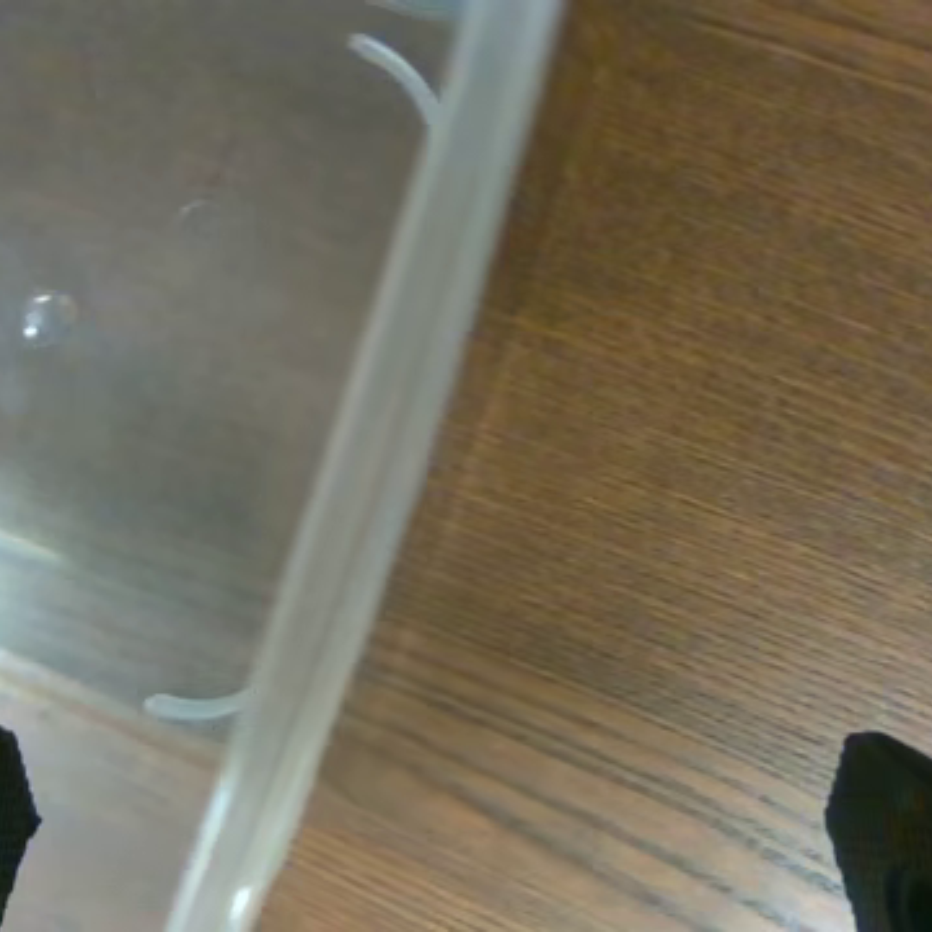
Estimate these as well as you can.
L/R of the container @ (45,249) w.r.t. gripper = Left.
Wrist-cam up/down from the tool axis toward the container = Up.
